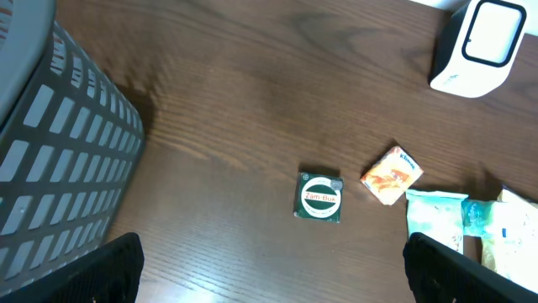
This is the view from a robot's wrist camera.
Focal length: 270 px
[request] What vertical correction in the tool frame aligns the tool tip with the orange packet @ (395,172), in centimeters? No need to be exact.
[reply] down: 13 cm
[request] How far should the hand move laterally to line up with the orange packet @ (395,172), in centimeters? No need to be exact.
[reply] right: 18 cm
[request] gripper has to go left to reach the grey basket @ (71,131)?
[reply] yes
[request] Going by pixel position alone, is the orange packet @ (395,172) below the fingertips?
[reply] no
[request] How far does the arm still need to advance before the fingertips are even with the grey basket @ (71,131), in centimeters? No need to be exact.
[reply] about 13 cm
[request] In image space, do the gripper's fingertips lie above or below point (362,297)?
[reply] above
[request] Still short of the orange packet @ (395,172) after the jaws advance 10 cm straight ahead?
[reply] yes
